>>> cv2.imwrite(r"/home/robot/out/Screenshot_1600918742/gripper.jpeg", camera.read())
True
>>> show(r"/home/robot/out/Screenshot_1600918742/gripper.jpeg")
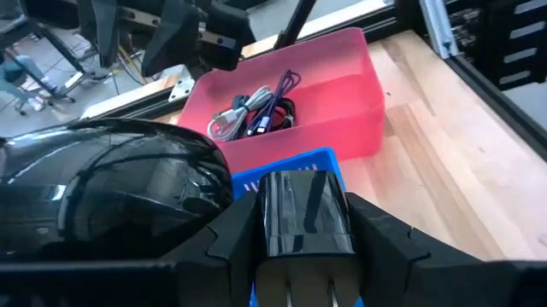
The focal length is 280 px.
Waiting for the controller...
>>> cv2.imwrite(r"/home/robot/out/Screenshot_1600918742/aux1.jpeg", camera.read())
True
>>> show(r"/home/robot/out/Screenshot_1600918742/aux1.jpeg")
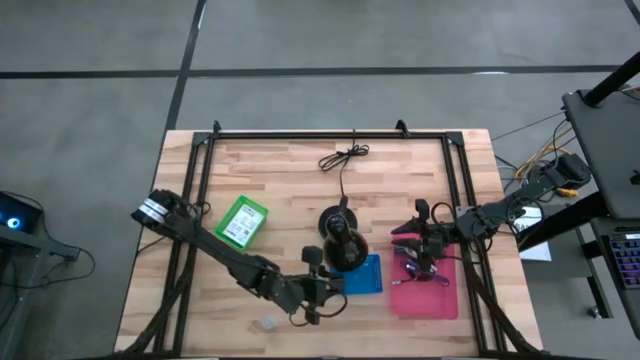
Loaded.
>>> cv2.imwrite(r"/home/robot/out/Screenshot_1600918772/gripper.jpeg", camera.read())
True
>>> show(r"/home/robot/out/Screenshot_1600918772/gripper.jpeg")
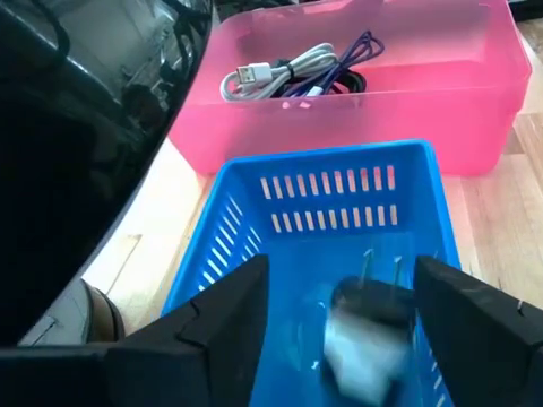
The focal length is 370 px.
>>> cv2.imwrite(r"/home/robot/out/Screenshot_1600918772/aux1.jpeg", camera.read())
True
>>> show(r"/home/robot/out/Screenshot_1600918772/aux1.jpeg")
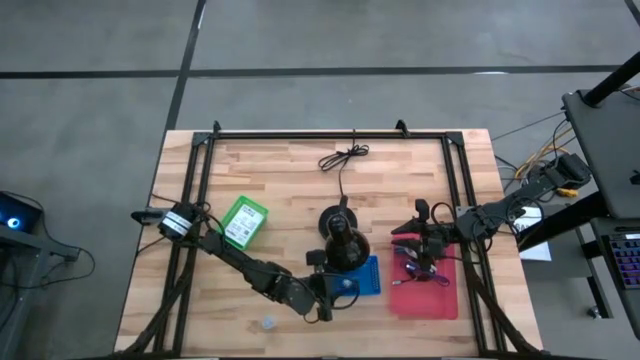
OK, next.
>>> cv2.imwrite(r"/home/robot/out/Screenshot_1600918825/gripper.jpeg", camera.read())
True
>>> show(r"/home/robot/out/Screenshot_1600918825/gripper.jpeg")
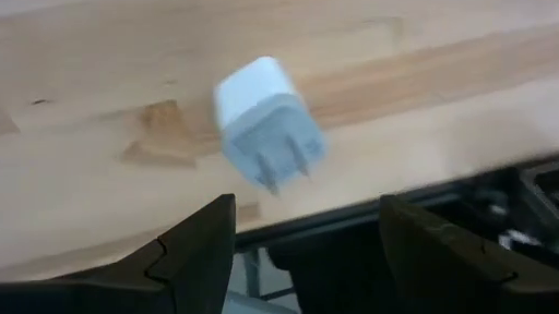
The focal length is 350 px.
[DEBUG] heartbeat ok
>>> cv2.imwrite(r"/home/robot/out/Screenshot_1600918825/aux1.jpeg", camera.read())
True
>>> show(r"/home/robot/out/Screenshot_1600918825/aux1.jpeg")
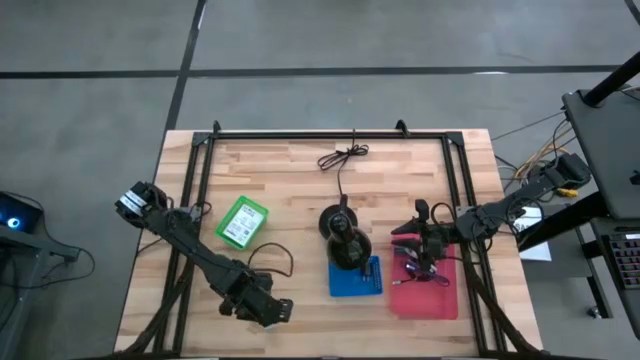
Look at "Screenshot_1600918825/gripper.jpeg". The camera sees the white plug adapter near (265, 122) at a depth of 120 mm.
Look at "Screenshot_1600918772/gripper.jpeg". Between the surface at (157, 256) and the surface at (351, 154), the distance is 145 mm.
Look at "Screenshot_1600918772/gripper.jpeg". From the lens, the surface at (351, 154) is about 190 mm away.
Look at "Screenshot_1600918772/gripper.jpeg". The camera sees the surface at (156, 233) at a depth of 268 mm.
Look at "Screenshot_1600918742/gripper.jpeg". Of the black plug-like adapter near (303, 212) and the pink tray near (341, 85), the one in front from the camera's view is the black plug-like adapter.
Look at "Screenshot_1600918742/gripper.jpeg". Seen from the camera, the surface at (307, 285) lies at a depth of 75 mm.
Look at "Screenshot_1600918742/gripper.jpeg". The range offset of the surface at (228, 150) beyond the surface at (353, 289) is 224 mm.
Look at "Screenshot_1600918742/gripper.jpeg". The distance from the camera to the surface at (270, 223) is 78 mm.
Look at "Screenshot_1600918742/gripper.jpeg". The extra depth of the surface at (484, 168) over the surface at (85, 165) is 150 mm.
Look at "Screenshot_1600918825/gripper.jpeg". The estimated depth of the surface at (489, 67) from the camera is 171 mm.
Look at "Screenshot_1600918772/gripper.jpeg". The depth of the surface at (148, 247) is 260 mm.
